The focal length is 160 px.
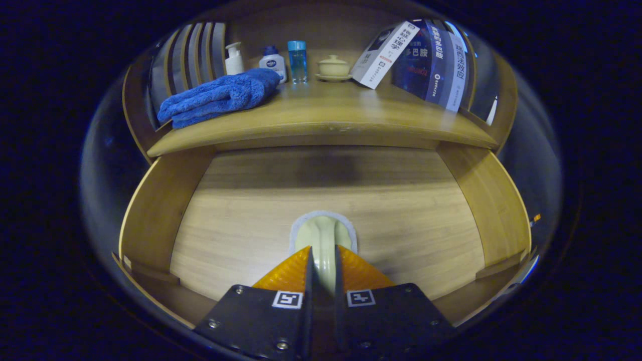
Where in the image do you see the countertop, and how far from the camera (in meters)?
[351, 120], 0.132 meters

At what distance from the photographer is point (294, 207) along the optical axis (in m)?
0.207

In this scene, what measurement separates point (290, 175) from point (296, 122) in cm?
12.6

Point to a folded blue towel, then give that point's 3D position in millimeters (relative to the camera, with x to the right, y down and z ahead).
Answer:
(218, 96), at (-126, -124, 132)

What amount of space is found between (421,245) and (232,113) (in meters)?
0.301

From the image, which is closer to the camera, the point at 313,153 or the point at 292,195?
the point at 292,195

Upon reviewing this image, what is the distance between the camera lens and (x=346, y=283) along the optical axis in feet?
0.280

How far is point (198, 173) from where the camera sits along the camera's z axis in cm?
24.7

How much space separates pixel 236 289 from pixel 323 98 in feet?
0.789

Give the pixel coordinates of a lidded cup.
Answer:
(333, 66)

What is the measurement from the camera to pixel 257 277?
0.476 ft

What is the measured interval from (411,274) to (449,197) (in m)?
0.153

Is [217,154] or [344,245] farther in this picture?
[217,154]

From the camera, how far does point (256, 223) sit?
0.192 m

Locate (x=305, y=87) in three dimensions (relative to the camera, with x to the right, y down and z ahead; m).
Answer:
(-0.035, -0.207, 0.244)

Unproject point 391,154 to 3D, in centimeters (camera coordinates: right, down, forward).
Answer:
(12.1, -6.9, 27.5)

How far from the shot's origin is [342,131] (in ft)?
0.439

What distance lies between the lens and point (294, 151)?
28.4 cm

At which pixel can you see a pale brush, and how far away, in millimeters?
[323, 234], 150 millimeters

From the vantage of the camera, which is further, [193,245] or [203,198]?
[203,198]

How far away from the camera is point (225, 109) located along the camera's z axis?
0.153 metres

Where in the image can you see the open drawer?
(155, 211)
